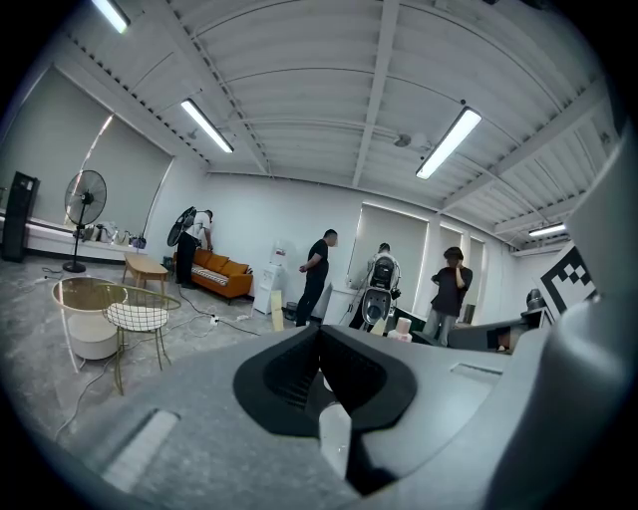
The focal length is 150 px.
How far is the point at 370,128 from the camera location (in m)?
1.449

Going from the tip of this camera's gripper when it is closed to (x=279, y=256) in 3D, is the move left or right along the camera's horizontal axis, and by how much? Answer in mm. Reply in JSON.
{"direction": "left", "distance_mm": 695}

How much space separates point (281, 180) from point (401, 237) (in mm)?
2935

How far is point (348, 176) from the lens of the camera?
2879 mm

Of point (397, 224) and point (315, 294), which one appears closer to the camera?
point (315, 294)

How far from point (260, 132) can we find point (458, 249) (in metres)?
3.514

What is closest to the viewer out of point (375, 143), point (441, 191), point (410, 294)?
point (375, 143)

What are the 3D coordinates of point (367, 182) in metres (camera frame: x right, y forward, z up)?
(1.003, 2.792, 1.417)

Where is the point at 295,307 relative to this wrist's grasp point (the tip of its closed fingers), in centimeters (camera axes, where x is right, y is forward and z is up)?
(-40.1, 247.6, -92.3)

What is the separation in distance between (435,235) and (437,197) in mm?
828

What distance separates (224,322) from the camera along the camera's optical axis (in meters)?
1.730

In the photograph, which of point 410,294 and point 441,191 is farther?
point 410,294

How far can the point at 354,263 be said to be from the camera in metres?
2.958

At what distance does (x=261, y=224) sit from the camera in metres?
3.101

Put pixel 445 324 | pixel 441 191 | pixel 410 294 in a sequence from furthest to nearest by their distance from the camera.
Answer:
pixel 410 294 > pixel 441 191 > pixel 445 324

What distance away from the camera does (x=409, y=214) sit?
295.5cm

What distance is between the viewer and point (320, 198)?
121.28 inches

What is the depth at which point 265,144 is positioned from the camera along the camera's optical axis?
237.0 centimetres

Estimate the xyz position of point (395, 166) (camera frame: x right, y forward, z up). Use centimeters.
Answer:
(131.5, 218.0, 146.1)

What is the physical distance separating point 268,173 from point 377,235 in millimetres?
2718

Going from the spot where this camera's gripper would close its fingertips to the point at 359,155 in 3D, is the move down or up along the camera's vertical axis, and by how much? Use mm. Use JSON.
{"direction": "up", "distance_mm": 1509}

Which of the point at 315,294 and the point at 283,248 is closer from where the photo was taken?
the point at 315,294

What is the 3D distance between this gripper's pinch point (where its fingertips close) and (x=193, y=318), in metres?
2.228

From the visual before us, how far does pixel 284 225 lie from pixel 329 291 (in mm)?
1616

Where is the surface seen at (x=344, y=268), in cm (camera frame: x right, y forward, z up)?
(52.5, 290.5, -30.6)

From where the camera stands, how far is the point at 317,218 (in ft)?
9.962

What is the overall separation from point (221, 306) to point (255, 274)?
38.19 inches
